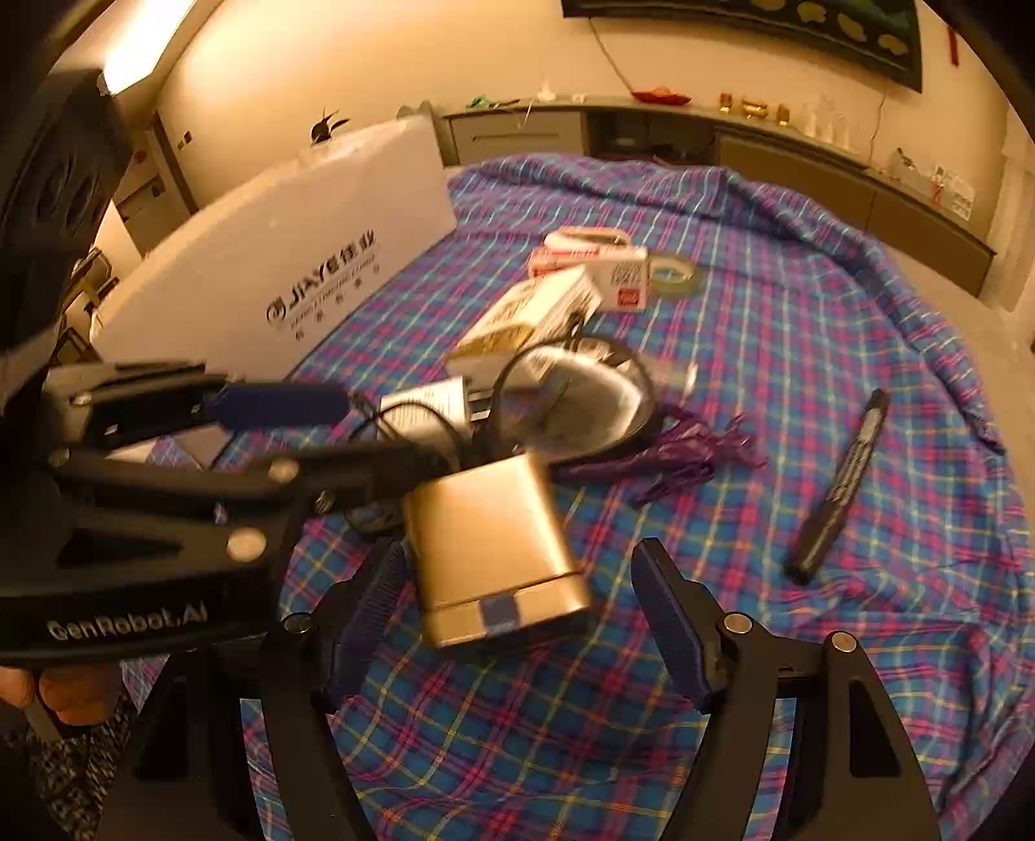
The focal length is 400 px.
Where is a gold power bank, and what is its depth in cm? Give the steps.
Pixel: (491, 550)
Opposite edges: (415, 571), (563, 531)
Size in the image = √((563 − 415)² + (571 − 531)²) = 153 px
Actual size ≈ 4.2 cm
Depth = focal length × actual size / size in the image = 400 × 4.2 / 153 = 11.0 cm
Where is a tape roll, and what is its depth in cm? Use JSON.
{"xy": [676, 275], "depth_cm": 23.6}
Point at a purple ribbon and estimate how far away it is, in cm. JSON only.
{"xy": [680, 453], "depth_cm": 15.4}
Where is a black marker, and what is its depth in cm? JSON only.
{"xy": [841, 482], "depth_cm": 13.2}
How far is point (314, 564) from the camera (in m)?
0.16
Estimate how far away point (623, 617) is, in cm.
12.7
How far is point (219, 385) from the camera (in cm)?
11.1
